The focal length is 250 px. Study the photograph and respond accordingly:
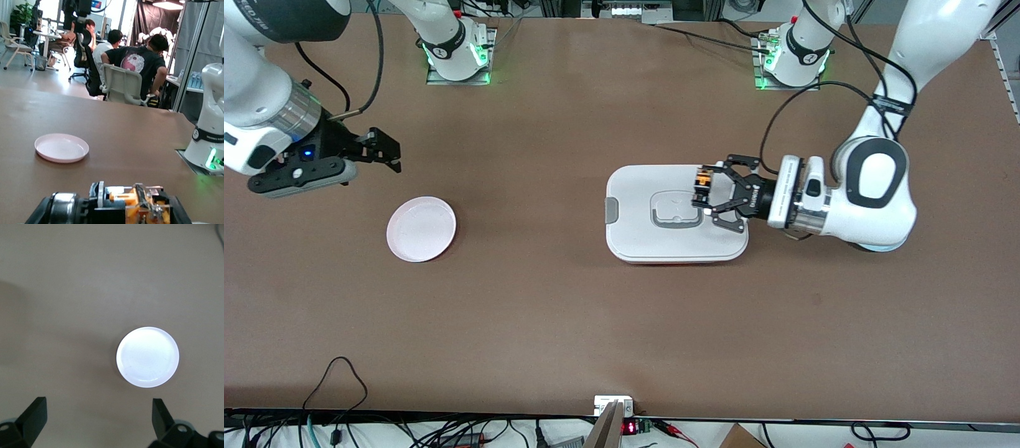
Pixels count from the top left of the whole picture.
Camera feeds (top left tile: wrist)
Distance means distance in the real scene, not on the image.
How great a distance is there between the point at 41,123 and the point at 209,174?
715 millimetres

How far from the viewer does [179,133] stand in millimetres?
1299

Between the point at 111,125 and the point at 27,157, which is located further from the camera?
the point at 111,125

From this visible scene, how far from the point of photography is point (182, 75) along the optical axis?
5.566ft

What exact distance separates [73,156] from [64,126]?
0.267m

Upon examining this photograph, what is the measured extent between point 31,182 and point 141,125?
709 millimetres

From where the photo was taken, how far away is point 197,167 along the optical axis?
3.153ft

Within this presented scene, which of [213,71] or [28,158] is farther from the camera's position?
[213,71]

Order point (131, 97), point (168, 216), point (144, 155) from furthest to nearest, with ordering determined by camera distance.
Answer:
point (131, 97) > point (144, 155) > point (168, 216)

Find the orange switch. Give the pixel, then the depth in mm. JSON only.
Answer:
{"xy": [141, 221], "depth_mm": 130}

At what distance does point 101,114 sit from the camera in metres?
1.355

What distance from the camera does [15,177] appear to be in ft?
2.295

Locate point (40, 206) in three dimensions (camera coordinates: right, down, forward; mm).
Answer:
(-37, 50, 133)

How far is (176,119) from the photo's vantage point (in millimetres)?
1517

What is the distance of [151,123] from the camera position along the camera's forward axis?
136.0 centimetres

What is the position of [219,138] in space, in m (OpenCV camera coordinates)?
(0.419, 0.105, 0.945)

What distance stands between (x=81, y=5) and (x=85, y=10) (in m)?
0.015

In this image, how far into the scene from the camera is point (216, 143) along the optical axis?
948 millimetres
